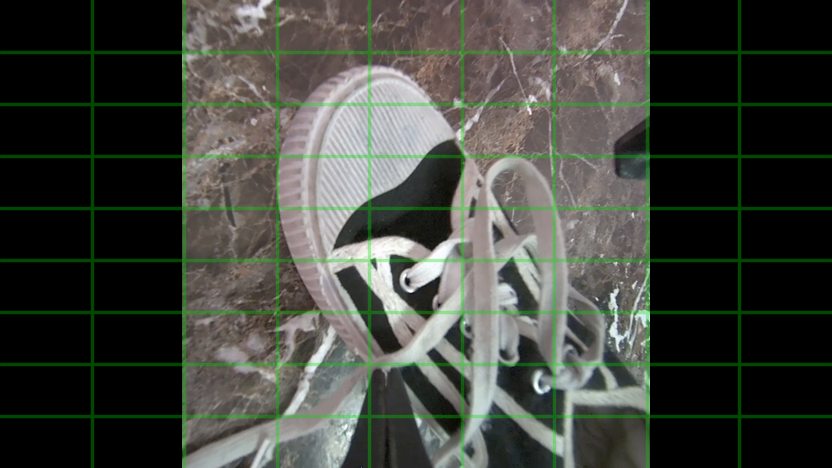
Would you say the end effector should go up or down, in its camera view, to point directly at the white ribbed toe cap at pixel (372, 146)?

up

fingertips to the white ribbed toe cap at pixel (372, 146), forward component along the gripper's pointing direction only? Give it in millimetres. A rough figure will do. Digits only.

44

